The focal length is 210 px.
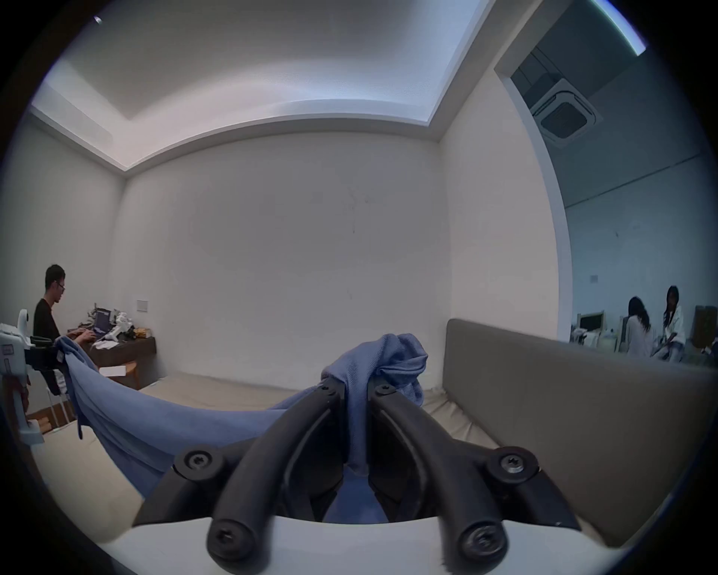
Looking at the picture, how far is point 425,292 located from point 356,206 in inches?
28.71

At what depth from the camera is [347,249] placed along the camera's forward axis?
1.320m

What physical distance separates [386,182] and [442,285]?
0.811 metres

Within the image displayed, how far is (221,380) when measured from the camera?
1.214 m

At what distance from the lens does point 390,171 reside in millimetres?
1353

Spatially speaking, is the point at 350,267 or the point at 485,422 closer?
the point at 485,422

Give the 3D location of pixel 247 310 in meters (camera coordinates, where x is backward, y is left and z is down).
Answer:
(-1.261, 0.730, 0.148)

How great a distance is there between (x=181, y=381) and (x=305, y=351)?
3.198 feet

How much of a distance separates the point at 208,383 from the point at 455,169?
7.421ft

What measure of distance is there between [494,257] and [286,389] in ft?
4.786

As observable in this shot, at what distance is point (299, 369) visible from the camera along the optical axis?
127.5 cm

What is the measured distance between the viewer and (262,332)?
1265 mm

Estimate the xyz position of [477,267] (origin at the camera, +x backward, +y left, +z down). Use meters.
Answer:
(-1.074, -0.665, -0.115)

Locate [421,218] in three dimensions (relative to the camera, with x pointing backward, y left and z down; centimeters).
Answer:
(-136.2, -42.6, -47.2)

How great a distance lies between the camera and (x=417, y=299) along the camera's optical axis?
4.416 feet

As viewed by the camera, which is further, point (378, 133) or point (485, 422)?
point (378, 133)

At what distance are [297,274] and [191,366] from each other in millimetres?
1130

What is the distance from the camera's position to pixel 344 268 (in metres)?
1.317

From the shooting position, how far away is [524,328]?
70.1 cm

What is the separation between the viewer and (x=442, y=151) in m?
1.375
